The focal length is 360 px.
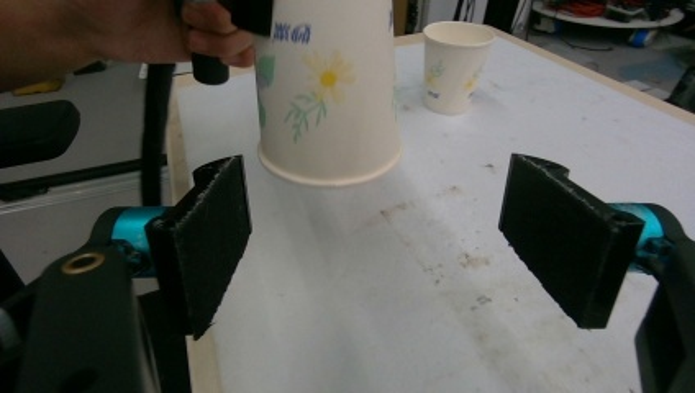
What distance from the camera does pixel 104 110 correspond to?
176.1cm

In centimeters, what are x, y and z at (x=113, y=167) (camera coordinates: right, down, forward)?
(-90.7, -11.3, 137.9)

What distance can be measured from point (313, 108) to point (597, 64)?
8.308 feet

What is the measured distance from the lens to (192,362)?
202 millimetres

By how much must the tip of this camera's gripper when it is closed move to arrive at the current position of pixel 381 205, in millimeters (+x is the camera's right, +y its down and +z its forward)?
(19, -1, 178)

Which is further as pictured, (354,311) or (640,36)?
(640,36)

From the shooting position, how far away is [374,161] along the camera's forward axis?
0.154m

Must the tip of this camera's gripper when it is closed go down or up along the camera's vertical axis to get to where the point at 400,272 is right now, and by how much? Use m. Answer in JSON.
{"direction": "down", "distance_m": 0.043}

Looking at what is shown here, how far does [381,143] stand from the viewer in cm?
15.2

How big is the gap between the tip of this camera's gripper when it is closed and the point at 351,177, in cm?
4.5

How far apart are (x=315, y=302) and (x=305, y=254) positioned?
39 mm

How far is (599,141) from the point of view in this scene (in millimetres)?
354

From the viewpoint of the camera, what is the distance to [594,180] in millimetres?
309

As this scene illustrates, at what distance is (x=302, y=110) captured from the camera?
13.9 centimetres

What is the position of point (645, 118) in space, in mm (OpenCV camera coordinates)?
(326, -86, 385)

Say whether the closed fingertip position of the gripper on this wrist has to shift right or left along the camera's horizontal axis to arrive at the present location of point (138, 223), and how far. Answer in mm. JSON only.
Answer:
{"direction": "left", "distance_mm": 58}

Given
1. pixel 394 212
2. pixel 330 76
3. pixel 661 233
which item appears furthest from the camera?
pixel 394 212

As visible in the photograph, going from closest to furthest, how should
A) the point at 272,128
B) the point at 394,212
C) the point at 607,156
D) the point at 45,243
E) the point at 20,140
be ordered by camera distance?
the point at 272,128, the point at 394,212, the point at 20,140, the point at 607,156, the point at 45,243

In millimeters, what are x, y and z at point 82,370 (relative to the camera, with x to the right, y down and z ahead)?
(-35, 23, 47)

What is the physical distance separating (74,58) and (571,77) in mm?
534

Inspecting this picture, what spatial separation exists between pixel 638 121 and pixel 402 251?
1.064ft

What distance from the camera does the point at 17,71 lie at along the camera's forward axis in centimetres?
25.2

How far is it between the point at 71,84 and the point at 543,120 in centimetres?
245.0

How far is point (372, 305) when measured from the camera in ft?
0.737

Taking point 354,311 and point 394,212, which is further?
point 394,212

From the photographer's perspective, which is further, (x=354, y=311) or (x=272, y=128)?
(x=354, y=311)

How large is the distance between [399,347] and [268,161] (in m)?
0.129
